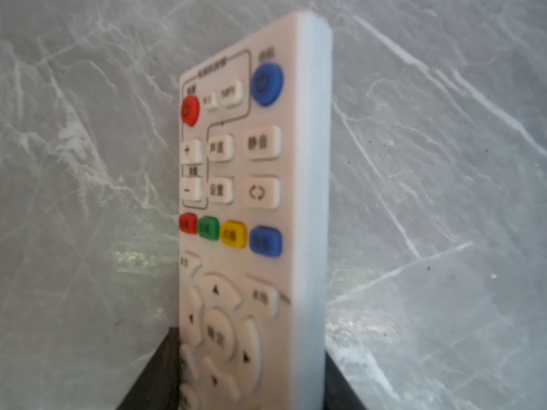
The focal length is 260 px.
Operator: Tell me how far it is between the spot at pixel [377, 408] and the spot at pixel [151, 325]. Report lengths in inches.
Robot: 3.7in
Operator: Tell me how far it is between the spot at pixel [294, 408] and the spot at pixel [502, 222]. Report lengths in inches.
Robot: 4.1in
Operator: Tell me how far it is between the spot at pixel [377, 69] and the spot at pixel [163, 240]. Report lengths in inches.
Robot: 3.9in
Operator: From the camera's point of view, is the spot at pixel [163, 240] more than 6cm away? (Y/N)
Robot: Y
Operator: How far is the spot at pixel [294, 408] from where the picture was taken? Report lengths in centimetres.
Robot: 5.7cm
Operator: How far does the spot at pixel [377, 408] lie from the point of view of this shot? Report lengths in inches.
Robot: 4.3in
